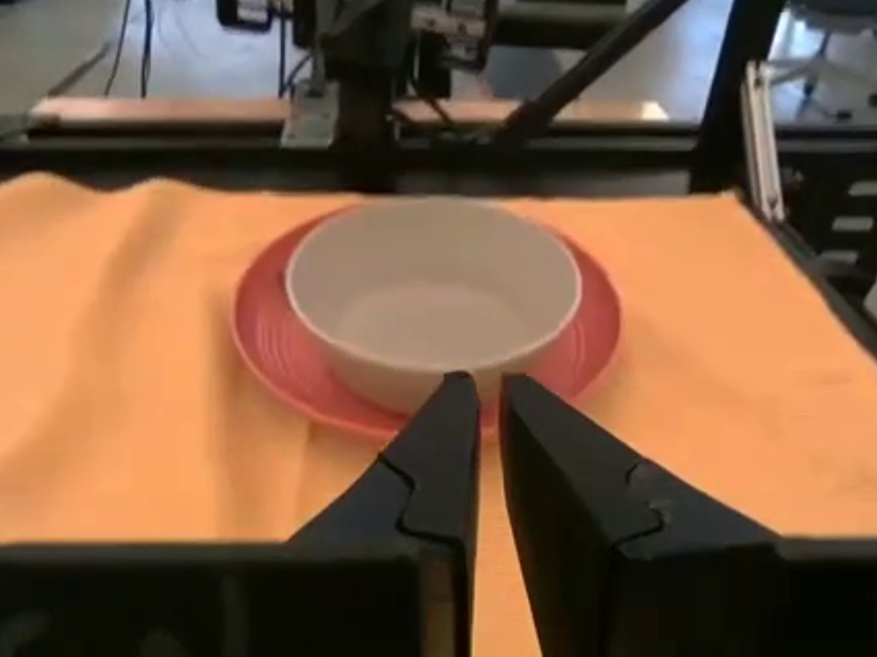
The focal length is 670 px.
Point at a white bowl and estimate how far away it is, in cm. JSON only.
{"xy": [434, 286], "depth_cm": 46.6}
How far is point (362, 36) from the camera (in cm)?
40.9
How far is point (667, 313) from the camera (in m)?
0.476
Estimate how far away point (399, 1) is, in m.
0.421
